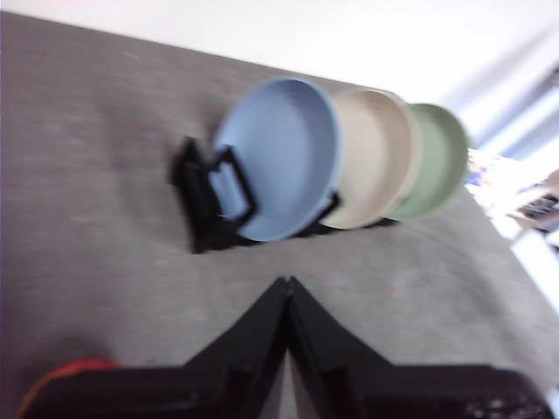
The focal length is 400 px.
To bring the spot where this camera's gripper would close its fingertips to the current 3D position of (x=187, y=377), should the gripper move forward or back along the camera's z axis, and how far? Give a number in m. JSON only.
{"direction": "back", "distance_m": 0.067}

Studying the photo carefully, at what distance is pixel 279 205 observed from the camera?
49.1 cm

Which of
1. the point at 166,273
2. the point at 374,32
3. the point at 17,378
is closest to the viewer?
the point at 17,378

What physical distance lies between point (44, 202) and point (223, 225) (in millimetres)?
187

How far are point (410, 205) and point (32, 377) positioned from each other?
1.764 ft

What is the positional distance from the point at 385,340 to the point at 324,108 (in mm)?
320

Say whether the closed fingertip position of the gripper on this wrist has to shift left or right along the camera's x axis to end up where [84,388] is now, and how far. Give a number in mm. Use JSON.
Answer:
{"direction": "left", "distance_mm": 29}

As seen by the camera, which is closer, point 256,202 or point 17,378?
point 17,378

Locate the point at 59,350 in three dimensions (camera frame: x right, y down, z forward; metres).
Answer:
(-0.197, 0.122, 0.346)

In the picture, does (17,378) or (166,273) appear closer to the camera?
(17,378)

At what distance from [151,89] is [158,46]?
0.13 m

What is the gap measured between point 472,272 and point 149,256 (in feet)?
1.95

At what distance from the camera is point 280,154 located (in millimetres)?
501

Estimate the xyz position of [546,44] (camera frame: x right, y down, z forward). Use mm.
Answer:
(769, -489, 1172)

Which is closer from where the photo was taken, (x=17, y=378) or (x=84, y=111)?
(x=17, y=378)

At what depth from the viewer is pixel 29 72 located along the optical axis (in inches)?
20.39

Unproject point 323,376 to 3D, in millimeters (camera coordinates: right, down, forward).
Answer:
(7, 30, 71)

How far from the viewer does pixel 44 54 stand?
21.61 inches

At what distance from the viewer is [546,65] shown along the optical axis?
1.27 metres

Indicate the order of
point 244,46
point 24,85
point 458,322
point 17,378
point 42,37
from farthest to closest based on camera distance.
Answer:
point 244,46, point 458,322, point 42,37, point 24,85, point 17,378

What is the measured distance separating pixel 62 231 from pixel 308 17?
595 millimetres

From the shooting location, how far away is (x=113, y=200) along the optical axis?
46.3cm

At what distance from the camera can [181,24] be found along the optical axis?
2.236 ft

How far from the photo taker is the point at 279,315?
103 mm

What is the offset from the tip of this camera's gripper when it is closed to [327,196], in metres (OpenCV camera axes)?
(0.043, -0.044, 0.301)

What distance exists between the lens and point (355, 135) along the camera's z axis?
1.929 feet

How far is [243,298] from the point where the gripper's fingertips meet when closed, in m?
0.36
